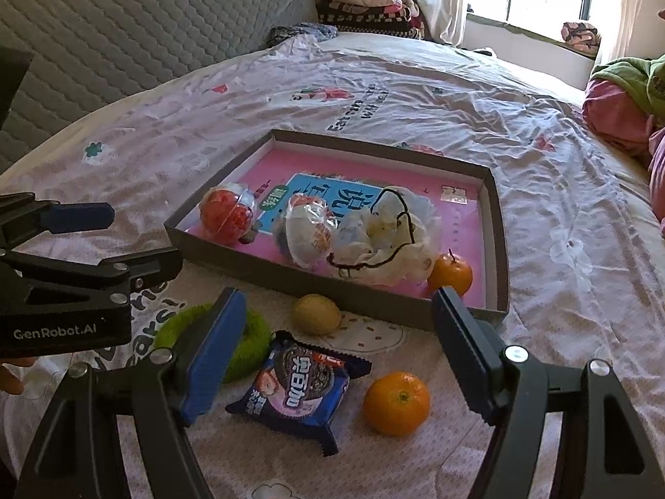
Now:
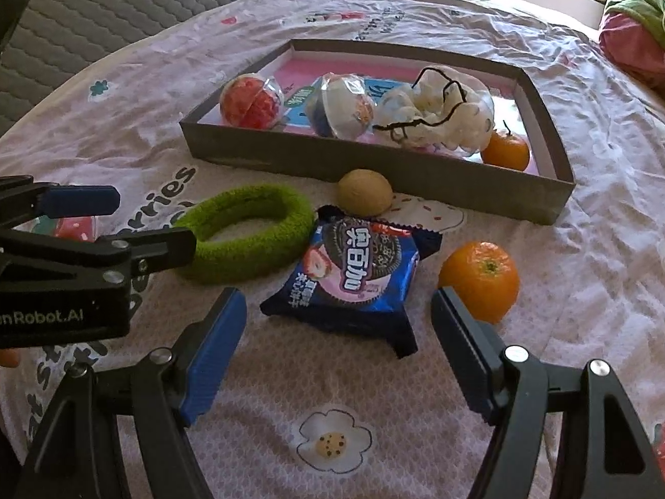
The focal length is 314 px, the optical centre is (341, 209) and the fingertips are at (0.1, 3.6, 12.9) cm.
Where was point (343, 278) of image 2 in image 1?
[286, 397]
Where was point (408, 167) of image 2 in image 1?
[356, 294]
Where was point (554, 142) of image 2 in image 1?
[502, 260]
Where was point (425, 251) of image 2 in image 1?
[356, 374]
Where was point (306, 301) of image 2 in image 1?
[258, 411]
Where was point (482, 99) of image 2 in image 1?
[429, 230]
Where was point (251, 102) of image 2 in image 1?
[225, 219]
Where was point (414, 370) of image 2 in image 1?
[337, 464]
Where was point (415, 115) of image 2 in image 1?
[361, 255]
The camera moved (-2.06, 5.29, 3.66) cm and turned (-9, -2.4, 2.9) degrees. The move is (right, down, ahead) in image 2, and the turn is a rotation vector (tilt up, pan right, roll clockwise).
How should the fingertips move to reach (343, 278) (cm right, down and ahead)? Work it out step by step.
Same point in image 1: (286, 397)
Lens distortion: too large to triangulate
Depth by eye ≈ 13.2 cm
Right of the camera = (x − centre x) × depth ÷ focal length = (343 − 341) × 13.2 ÷ 314 = 0.1 cm
Down from the camera = (y − centre y) × depth ÷ focal length = (278 − 209) × 13.2 ÷ 314 = 2.9 cm
Offset = (right, down, depth) − fingertips = (0.1, 2.9, 13.2) − (0.1, 3.6, 12.9) = (0.0, -0.7, 0.3) cm
Between the fingers? yes
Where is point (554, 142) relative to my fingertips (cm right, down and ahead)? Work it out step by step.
Same point in image 1: (502, 260)
Lens distortion: too large to triangulate
Depth by eye ≈ 20.6 cm
Right of the camera ≈ 17.2 cm
Down from the camera ≈ -5.4 cm
Offset = (right, down, depth) − fingertips = (17.2, -5.4, 20.6) − (0.1, 3.6, 12.9) = (17.1, -9.0, 7.7) cm
Between the fingers? no
